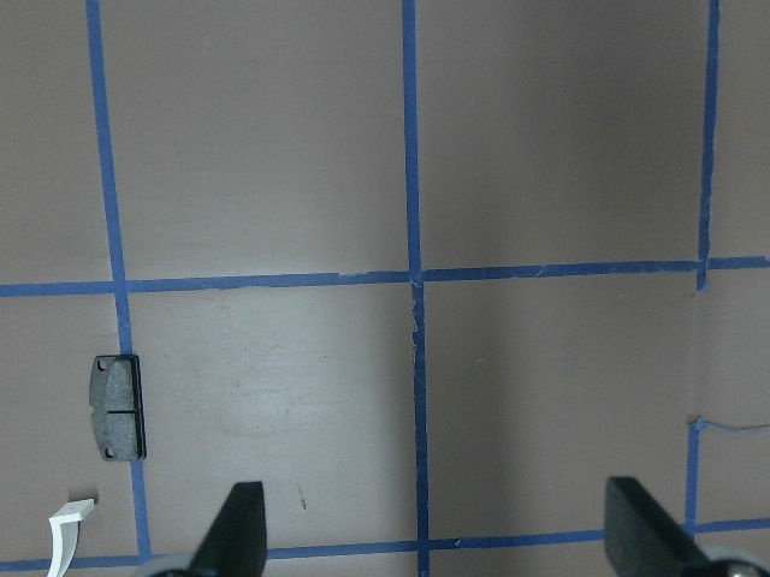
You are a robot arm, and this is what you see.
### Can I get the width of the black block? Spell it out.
Four centimetres

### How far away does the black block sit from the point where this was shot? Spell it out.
Forty-six centimetres

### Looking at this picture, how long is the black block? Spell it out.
Nine centimetres

